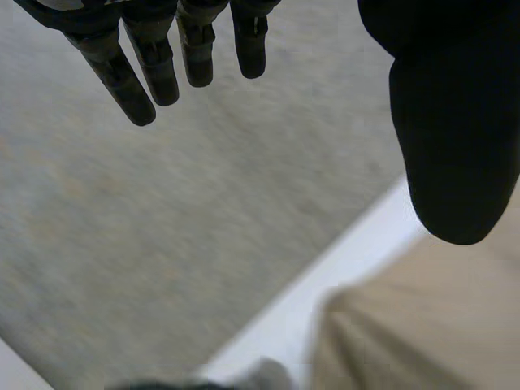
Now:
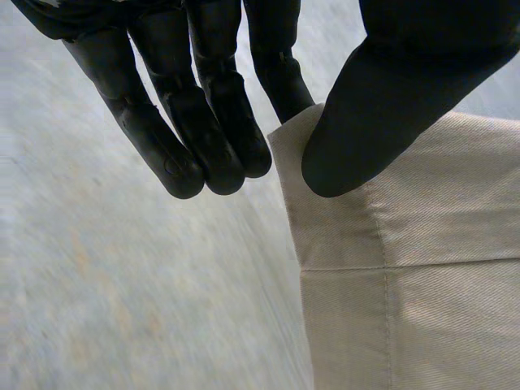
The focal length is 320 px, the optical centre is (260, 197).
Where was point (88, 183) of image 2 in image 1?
out of view
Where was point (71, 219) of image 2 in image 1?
out of view
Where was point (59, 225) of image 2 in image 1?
out of view
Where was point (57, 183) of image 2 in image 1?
out of view
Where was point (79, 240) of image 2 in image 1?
out of view
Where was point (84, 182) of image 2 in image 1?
out of view
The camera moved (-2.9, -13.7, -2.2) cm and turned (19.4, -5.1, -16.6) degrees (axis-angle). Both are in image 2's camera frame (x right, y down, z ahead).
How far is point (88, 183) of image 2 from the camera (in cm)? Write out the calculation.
Same point in image 1: out of view, so can't triangulate
Estimated depth ≈ 61.3 cm
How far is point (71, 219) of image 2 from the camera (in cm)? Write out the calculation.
Same point in image 1: out of view, so can't triangulate
Estimated depth ≈ 59.4 cm
